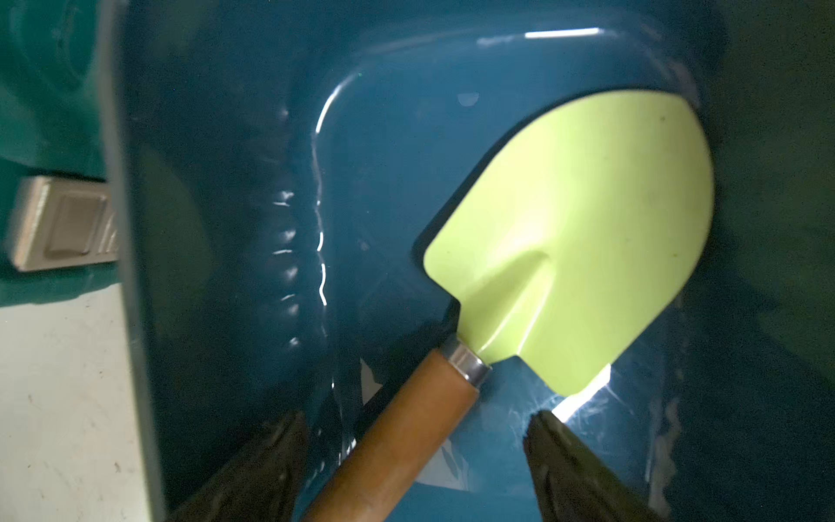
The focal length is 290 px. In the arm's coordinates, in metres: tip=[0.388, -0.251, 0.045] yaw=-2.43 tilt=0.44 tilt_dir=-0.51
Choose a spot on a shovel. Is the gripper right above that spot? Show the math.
Shovel: at (563, 252)
Spot straight below the gripper: (418, 417)
Offset right in the image ≈ 0.049 m
Offset up in the image ≈ 0.052 m
Image right, in the arm's axes = (cos(yaw), sin(yaw)) = (cos(-2.43), sin(-2.43)) = (-0.757, -0.653)
Image up, in the arm's axes = (-sin(yaw), cos(yaw)) = (0.653, -0.757)
Move = offset right × image right + offset up × image up = 0.049 × (-0.757, -0.653) + 0.052 × (0.653, -0.757) = (-0.003, -0.071) m
New position = tip + move = (0.388, -0.251) + (-0.003, -0.071) = (0.385, -0.322) m
Length of the move = √((-0.003)² + (-0.071)²) = 0.071 m
Lined up (within 0.02 m)? 0.071 ≥ 0.02, so no
